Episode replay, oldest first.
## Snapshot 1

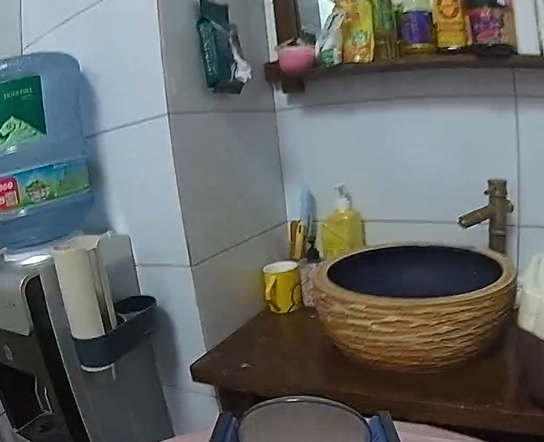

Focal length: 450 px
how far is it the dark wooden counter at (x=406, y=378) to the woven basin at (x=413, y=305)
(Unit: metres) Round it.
Estimated: 0.14 meters.
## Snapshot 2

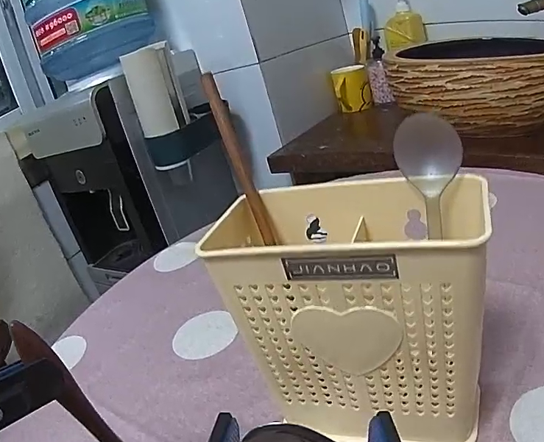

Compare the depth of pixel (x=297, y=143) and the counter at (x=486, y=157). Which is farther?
The farther one is pixel (x=297, y=143).
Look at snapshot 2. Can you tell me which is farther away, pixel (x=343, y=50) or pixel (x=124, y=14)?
It's pixel (x=343, y=50).
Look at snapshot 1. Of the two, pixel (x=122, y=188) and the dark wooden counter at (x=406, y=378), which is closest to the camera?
the dark wooden counter at (x=406, y=378)
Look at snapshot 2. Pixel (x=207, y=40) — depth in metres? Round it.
Somewhere near 0.91 meters.
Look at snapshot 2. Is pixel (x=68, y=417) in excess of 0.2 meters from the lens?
yes
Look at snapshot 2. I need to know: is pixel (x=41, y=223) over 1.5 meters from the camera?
no
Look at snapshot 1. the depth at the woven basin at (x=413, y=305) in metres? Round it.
I'd say 0.64 meters.
